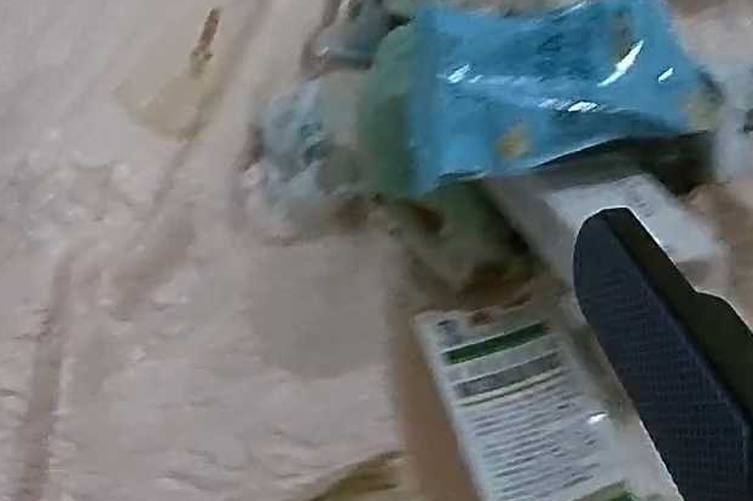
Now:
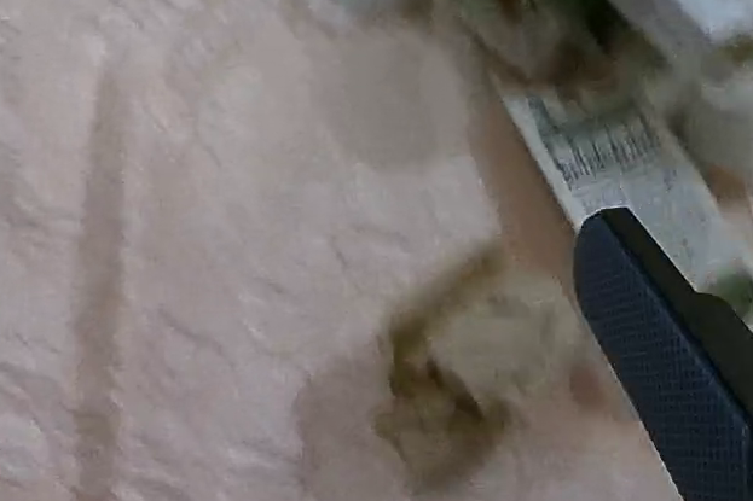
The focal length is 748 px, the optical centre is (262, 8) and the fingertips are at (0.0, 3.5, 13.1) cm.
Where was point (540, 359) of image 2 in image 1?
out of view
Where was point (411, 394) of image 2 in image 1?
out of view
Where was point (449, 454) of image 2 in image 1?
out of view
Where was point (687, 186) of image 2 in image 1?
[582, 409]
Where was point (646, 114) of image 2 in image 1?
[554, 332]
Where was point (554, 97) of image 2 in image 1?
[464, 316]
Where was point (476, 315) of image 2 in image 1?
out of view
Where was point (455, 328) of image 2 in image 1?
out of view
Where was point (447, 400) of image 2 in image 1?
out of view
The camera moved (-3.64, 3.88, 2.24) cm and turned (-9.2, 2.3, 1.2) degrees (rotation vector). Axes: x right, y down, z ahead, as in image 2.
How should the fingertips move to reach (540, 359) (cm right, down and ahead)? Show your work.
In image 1: out of view, so can't triangulate
Depth: about 16.2 cm
Right of the camera: about 6.9 cm
Down from the camera: about 8.7 cm
From the fingertips = (right, down, depth) - fingertips = (6.9, 8.7, 16.2) - (0.0, 3.5, 13.1) = (6.9, 5.2, 3.1) cm
Between the fingers? no
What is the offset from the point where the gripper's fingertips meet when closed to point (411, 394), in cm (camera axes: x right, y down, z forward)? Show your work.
In image 1: out of view, so can't triangulate
Depth: about 16.7 cm
Right of the camera: about 3.8 cm
Down from the camera: about 9.7 cm
From the fingertips = (right, down, depth) - fingertips = (3.8, 9.7, 16.7) - (0.0, 3.5, 13.1) = (3.8, 6.2, 3.6) cm
Between the fingers? no
